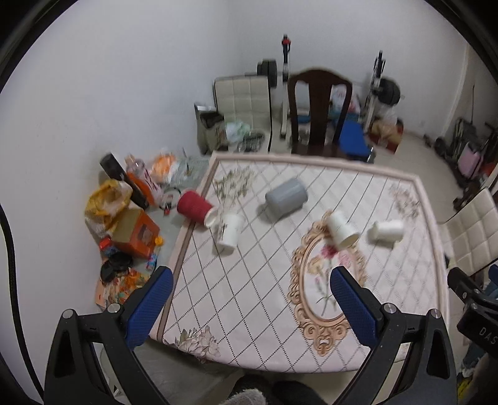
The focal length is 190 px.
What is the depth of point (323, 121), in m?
1.09
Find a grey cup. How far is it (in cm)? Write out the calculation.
Location: (289, 196)
Opposite edges: (280, 185), (294, 210)
Size in the image = √((294 − 280)² + (210 − 185)²) = 29 px
Real size ≈ 8.1 cm
Depth = focal length × real size / size in the image = 190 × 8.1 / 29 = 53.1 cm
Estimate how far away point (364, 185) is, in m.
0.59
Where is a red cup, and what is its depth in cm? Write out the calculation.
Location: (192, 206)
Opposite edges: (192, 219), (204, 198)
Size in the image = √((204 − 192)² + (219 − 198)²) = 24 px
Real size ≈ 7.0 cm
Depth = focal length × real size / size in the image = 190 × 7.0 / 24 = 55.4 cm
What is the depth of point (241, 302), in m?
0.43
